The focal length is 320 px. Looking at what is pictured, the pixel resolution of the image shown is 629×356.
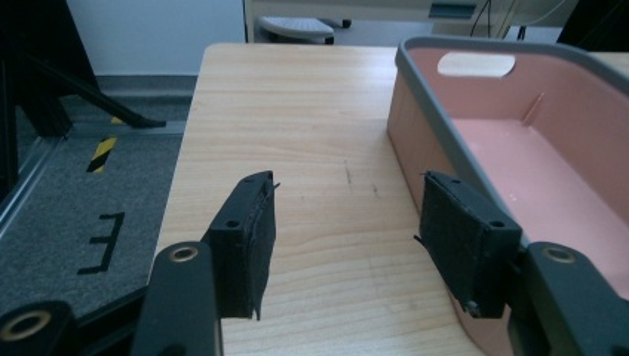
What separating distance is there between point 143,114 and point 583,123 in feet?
4.505

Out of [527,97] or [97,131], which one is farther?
[97,131]

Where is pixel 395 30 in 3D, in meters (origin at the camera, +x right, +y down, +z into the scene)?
(0.539, -0.963, 2.097)

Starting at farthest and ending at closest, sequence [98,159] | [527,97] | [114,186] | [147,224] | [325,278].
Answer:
[98,159] → [114,186] → [147,224] → [527,97] → [325,278]

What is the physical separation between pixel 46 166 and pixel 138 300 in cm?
130.7

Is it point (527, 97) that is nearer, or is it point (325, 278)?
point (325, 278)

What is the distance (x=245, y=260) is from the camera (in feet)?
0.229

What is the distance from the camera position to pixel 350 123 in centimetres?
34.6

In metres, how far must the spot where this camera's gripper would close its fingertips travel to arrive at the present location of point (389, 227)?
0.149

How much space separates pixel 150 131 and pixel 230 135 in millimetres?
1062

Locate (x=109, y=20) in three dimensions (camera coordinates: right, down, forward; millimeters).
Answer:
(-757, -584, 1180)

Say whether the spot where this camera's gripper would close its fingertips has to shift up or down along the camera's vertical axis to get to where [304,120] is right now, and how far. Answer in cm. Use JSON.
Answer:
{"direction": "up", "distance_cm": 6.7}

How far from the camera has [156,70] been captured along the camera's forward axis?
4.435 feet

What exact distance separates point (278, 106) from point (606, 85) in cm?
30.9

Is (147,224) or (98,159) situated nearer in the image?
(147,224)

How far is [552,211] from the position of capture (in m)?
0.271

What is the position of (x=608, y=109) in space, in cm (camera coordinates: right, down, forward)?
(26.1, -6.0, 28.1)

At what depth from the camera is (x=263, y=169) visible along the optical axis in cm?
28.4

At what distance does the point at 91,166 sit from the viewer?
3.518 feet

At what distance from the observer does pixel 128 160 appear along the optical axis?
43.37 inches

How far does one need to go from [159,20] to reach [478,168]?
1377mm

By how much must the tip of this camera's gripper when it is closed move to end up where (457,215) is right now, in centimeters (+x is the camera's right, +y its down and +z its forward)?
(2.5, 0.3, -3.2)

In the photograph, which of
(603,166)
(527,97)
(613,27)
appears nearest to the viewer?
(603,166)

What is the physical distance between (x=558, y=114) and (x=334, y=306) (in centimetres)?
30.9

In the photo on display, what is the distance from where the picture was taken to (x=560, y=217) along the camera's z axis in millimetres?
267

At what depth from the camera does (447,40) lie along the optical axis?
30.8cm

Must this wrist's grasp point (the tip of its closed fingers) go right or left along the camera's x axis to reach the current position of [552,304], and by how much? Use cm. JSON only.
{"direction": "right", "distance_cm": 2.9}
